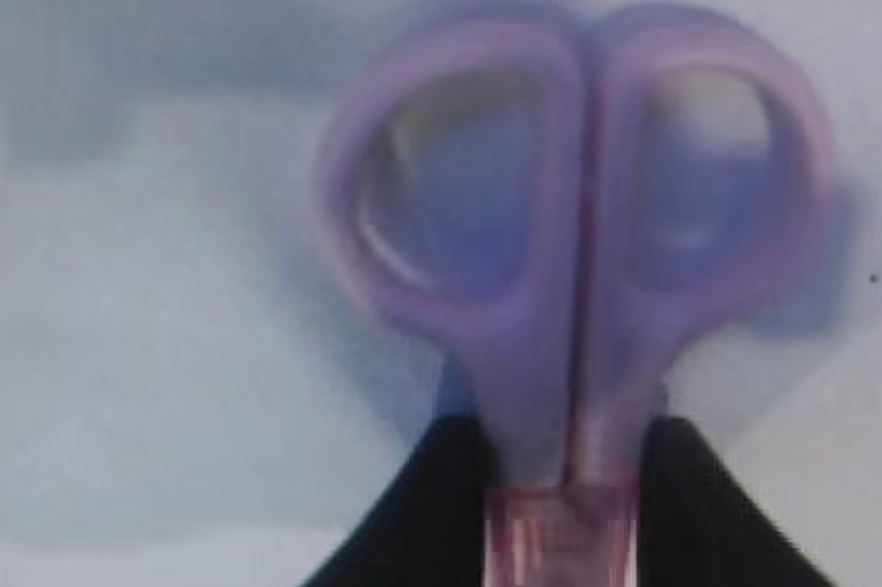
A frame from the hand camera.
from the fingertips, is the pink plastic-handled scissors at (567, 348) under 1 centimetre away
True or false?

false

